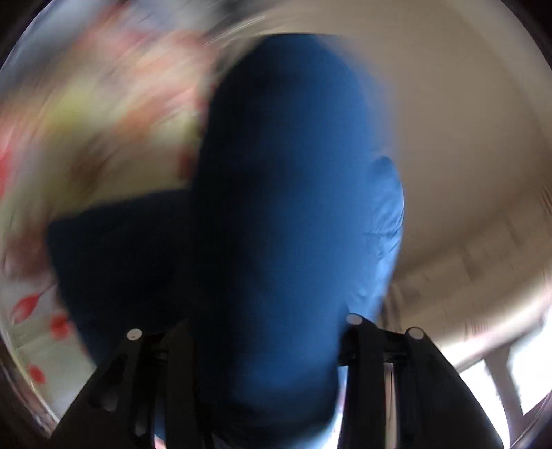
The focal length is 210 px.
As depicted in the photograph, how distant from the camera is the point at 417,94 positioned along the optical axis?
922 mm

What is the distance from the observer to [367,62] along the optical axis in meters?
1.001

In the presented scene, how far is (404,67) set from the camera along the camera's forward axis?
91.1 centimetres

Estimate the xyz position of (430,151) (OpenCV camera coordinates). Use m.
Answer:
(0.901, -0.445, 0.953)

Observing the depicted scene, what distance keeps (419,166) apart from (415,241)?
0.434m

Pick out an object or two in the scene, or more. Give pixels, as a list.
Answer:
- blue garment [286, 193]

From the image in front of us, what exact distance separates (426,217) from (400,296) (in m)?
0.506

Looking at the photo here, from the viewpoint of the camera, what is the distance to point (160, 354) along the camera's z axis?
65 mm

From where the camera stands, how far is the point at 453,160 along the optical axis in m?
0.890

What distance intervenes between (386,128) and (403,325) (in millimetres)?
1051

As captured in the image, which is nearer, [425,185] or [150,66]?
[150,66]

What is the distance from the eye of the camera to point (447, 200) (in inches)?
36.73

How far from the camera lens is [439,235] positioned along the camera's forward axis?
38.12 inches

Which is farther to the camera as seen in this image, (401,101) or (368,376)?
(401,101)

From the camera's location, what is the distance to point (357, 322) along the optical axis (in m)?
0.079

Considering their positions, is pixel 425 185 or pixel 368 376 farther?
pixel 425 185

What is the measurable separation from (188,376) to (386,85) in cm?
151.3

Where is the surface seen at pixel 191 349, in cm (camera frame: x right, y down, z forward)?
(-3.0, 4.3, 6.2)
